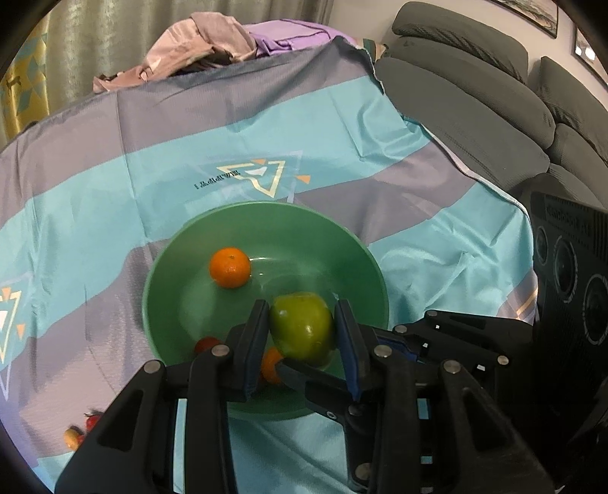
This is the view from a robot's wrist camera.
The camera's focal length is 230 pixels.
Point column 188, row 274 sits 8.6 inches from the camera.
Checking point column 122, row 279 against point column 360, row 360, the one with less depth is point column 360, row 360.
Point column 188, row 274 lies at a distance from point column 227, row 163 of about 11.1 inches.
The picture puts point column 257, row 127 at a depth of 17.8 inches.
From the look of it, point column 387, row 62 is 22.5 inches from the camera.
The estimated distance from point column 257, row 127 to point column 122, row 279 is 15.9 inches.
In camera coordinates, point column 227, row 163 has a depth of 16.5 inches.
